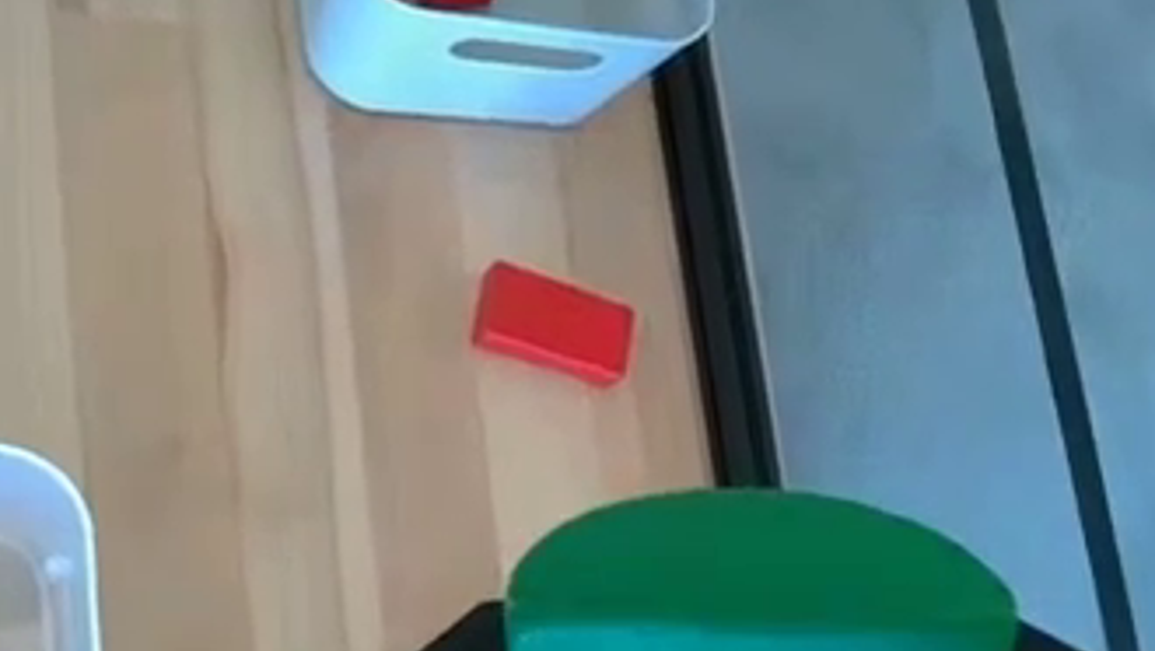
The green block at (761,638) or the red block at (551,327), farther from camera?
A) the red block
B) the green block
Answer: A)
How wide must the gripper open to fit around the red block at (551,327)?
A) 6 centimetres
B) 4 centimetres
Answer: B)
How long would the red block at (551,327) be if I held it up to a ruler?
A) 9 centimetres
B) 6 centimetres
Answer: B)
